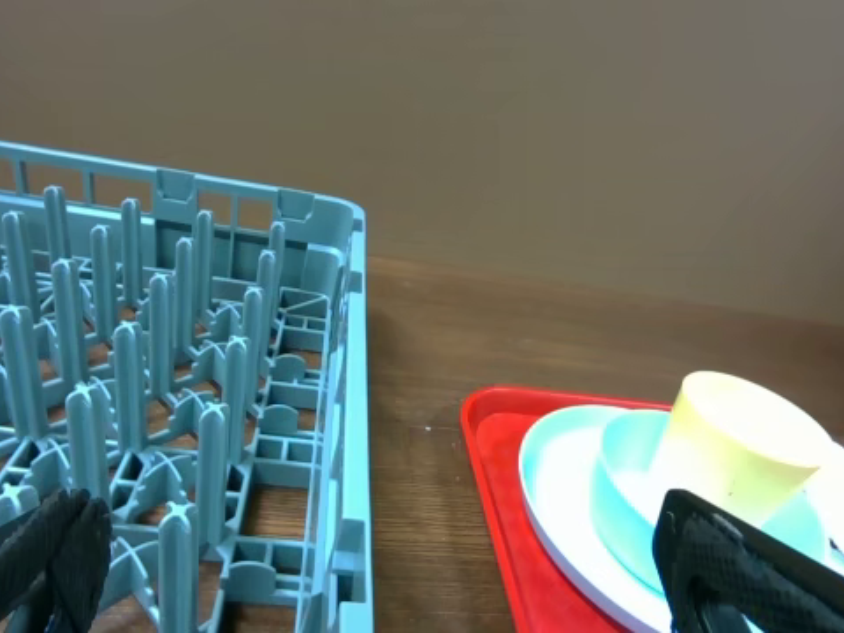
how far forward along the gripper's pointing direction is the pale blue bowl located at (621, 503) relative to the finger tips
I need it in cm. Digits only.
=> 15.7
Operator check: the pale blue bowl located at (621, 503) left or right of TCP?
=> right
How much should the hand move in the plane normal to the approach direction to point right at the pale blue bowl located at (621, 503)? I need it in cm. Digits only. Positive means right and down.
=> 12.7, 14.8
